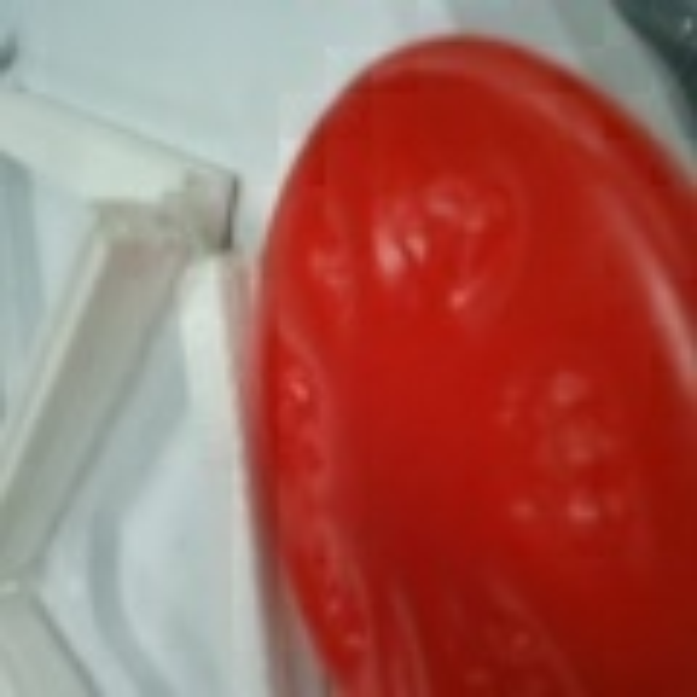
which is deeper pixel [397, 409] or pixel [43, 217]
=> Pixel [43, 217]
From the camera, how far is pixel [333, 392]? Give it in millimetres.
=> Around 82 mm
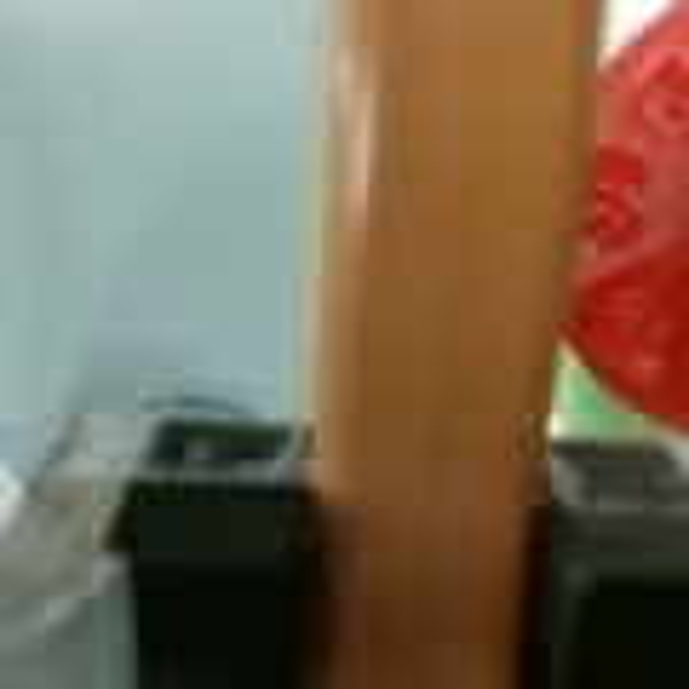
which is deeper pixel [232, 31] or pixel [668, 307]
=> Pixel [232, 31]
From the camera, how far is pixel [295, 289]? Give it in millimetres.
=> Around 245 mm
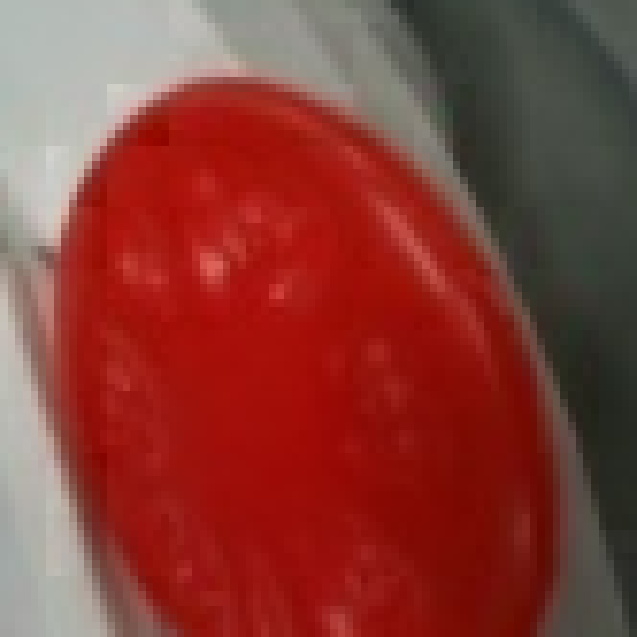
which is deeper pixel [257, 287] or pixel [26, 433]
=> Pixel [26, 433]
From the camera, how far is pixel [326, 548]? Give it in millimetres.
=> Around 108 mm
